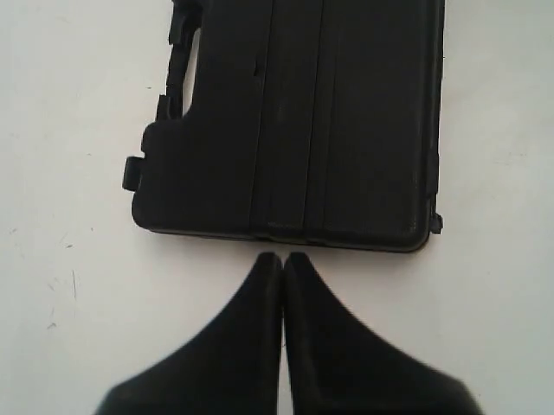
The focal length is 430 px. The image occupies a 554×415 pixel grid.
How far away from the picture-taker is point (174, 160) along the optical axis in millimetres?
317

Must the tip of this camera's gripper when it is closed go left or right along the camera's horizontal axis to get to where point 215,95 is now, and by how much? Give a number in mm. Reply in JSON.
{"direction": "left", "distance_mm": 46}

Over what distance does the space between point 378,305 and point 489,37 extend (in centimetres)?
21.0

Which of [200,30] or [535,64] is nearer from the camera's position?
[535,64]

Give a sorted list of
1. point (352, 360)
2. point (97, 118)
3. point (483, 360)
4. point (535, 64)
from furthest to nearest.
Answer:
point (97, 118) > point (535, 64) > point (483, 360) > point (352, 360)

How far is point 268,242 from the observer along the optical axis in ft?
1.11

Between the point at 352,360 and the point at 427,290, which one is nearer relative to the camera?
the point at 352,360

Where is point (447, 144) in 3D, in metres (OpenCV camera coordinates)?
(0.123, -0.033, 0.308)

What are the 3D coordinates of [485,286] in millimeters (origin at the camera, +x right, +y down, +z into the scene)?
(138, 64, 284)

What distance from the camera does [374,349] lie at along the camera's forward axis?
0.226 ft

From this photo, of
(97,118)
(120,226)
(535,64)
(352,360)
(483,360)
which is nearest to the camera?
(352,360)

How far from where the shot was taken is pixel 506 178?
29.2cm

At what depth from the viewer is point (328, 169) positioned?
0.28 m

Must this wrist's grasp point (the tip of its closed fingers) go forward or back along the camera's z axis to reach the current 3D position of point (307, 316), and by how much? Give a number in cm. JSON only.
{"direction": "back", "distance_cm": 3.9}

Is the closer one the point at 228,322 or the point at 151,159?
the point at 228,322

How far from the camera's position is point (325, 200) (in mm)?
273

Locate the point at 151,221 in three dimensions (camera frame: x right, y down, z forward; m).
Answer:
(-0.091, 0.023, 0.315)

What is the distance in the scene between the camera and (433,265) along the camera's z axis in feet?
0.97

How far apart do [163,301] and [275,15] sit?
0.25 meters

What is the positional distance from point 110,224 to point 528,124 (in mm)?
350

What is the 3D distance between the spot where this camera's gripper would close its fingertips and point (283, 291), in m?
0.02

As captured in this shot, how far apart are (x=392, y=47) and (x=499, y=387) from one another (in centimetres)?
22.7

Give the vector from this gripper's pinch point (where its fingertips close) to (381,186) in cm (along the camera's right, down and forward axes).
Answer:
(6.3, -3.6, 14.2)

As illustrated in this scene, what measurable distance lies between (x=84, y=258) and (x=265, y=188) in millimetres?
214

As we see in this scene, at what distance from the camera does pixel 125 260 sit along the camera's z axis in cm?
38.4

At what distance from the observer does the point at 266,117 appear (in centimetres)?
29.9

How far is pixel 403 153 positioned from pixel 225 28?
16.6 cm
